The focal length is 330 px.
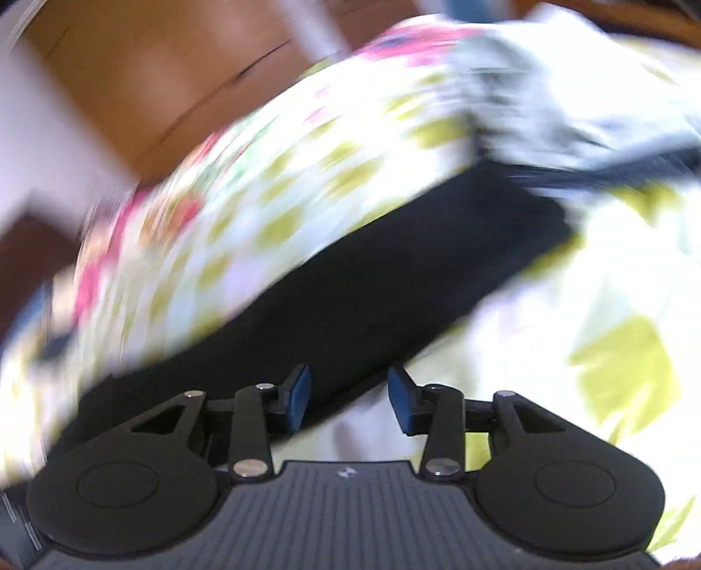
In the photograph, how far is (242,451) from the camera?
0.201ft

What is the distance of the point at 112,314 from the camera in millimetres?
572

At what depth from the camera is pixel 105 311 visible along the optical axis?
0.621 meters

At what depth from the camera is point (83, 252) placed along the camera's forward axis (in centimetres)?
112.8

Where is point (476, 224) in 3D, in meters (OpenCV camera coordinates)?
(0.089, -0.051, 0.213)

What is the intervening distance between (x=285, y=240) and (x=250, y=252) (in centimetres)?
5.8

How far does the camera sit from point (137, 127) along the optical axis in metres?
1.799

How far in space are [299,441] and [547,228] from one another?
0.702 ft

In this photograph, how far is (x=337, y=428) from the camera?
184mm

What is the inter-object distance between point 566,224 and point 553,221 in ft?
0.034

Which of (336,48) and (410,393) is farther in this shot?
(336,48)

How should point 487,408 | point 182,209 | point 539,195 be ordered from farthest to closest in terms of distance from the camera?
point 182,209 > point 539,195 > point 487,408

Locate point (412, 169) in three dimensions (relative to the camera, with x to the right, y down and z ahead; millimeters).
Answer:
(67, -133, 317)

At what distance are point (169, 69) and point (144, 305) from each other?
2132 mm

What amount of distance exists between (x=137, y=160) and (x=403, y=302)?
2.642m

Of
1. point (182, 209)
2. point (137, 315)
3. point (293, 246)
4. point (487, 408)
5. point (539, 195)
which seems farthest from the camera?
point (182, 209)

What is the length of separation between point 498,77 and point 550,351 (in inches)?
8.04

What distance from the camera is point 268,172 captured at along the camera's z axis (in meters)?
0.563

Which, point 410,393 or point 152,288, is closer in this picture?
point 410,393

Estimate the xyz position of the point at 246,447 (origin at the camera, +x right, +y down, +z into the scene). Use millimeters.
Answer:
(-22, 33, 63)

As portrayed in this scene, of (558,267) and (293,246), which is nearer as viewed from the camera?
(558,267)

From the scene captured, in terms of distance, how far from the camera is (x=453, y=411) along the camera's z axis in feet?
0.263

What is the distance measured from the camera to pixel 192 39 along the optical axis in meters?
1.483
